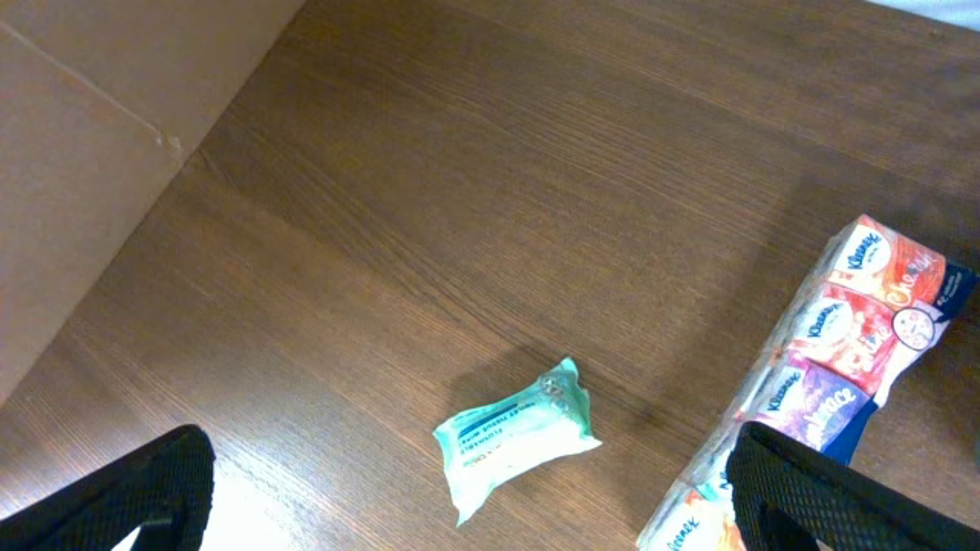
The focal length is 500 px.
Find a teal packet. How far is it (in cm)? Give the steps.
Location: (516, 433)
Opposite edges: (446, 475), (588, 402)
Size in pixels = √((588 − 446)² + (475 − 402)²) = 160 px
Actual size ≈ 11.2 cm
Depth = focal length × actual size / size in pixels = 500 × 11.2 / 160 = 35.0 cm
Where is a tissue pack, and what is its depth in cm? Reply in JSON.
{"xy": [835, 360], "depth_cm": 30.1}
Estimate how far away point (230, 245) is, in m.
0.477
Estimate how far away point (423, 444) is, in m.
0.391
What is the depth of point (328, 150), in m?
0.489
